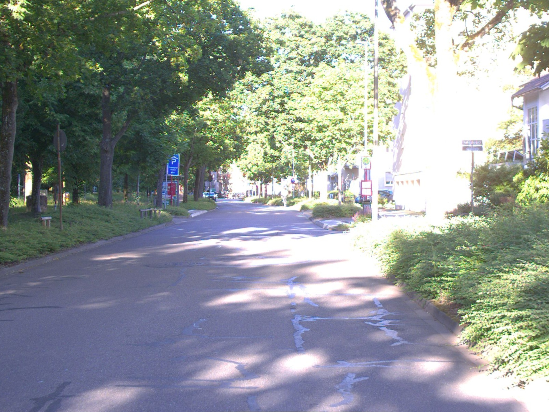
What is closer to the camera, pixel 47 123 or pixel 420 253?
pixel 420 253

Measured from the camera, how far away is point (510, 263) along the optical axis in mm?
11990

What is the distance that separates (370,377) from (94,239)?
75.6 ft

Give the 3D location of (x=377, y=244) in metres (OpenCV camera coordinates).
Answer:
(2.34, 0.87, 26.76)

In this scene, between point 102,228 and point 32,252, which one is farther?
point 102,228

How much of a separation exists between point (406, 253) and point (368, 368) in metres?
10.2

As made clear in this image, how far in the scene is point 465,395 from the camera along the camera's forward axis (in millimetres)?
8979

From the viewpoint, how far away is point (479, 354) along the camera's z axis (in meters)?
10.9

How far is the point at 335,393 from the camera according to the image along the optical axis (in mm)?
8996

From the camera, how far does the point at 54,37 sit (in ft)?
92.2

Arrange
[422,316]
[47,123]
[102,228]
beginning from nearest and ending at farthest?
[422,316], [102,228], [47,123]

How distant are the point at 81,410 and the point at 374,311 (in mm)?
7551

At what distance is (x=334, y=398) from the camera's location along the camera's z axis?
8.87 m

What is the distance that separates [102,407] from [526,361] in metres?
3.25

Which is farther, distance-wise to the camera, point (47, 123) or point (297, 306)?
point (47, 123)

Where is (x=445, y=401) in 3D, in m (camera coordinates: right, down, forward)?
(1.28, 1.45, 8.80)

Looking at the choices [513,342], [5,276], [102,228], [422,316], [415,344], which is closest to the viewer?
[513,342]

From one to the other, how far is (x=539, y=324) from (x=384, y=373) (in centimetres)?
145

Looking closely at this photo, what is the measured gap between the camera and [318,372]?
400 inches

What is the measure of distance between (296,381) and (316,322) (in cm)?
430

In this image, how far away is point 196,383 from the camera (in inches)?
369

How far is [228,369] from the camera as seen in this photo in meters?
10.1

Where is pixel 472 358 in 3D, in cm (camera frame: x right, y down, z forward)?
(187, 144, 1112)
